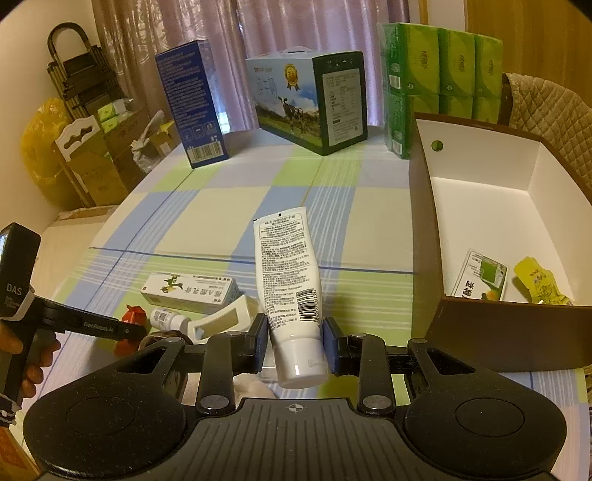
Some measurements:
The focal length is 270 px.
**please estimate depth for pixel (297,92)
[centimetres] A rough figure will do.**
47 cm.

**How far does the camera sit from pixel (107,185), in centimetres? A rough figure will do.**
Depth: 106 cm.

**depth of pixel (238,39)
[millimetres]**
I'd estimate 1102 mm.

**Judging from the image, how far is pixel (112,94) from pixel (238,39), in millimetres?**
It's about 1036 mm.

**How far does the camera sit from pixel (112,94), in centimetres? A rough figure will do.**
I'd estimate 139 cm.

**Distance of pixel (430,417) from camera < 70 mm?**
yep

